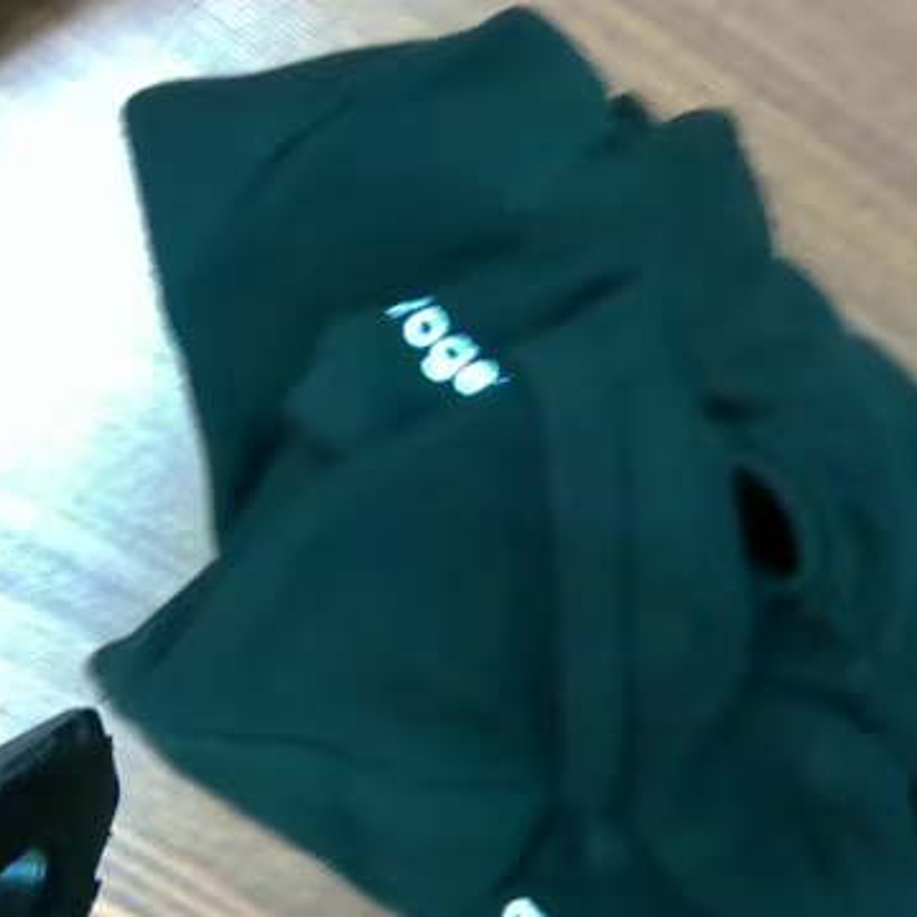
Input: Horizontally in the photo, is the path from the small white logo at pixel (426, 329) to the black garment at pixel (793, 523) to the right or to the left?
Output: right
Input: In the direction the gripper is pointing, would moving 30 centimetres take the fingertips beyond the small white logo?
Output: yes
Input: Looking from the black garment at pixel (793, 523) in the image, is the small white logo up or down?
Output: up
